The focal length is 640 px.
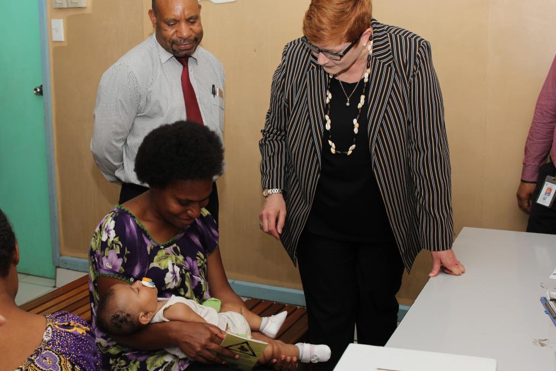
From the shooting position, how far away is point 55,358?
1446 millimetres

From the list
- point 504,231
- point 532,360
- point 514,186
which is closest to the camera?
point 532,360

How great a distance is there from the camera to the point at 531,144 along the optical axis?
9.74ft

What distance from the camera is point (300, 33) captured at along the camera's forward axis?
11.8ft

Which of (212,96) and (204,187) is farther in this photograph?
(212,96)

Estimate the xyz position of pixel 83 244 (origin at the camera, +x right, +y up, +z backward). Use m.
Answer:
(-1.37, -0.42, -4.54)

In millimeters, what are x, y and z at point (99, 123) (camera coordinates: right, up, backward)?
(-797, 278, -2879)

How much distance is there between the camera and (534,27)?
10.1ft

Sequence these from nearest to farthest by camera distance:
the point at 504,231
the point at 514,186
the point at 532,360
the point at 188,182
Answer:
the point at 532,360, the point at 188,182, the point at 504,231, the point at 514,186

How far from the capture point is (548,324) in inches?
68.5

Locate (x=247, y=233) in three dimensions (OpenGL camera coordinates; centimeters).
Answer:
(-19, -30, -400)

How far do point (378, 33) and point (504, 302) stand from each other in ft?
3.16

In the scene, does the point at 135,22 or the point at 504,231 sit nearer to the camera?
the point at 504,231

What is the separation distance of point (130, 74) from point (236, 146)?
3.85ft

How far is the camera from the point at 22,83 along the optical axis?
445cm

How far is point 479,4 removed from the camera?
316cm

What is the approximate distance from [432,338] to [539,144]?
5.28ft

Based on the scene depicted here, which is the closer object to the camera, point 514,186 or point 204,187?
point 204,187

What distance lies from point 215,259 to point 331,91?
690mm

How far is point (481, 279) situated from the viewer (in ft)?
6.83

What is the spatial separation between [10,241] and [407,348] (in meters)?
0.98

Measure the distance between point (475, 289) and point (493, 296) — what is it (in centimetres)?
7

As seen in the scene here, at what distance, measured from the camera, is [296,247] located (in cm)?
238
